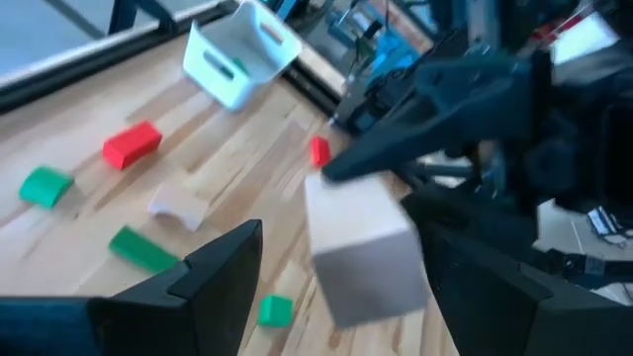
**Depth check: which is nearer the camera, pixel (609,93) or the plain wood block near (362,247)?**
the plain wood block near (362,247)

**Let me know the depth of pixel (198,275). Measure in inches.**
2.6 in

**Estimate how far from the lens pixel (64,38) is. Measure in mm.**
1433 mm

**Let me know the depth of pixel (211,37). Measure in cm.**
55.7 cm

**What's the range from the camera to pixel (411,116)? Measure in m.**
0.143 m

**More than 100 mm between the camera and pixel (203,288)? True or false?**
false

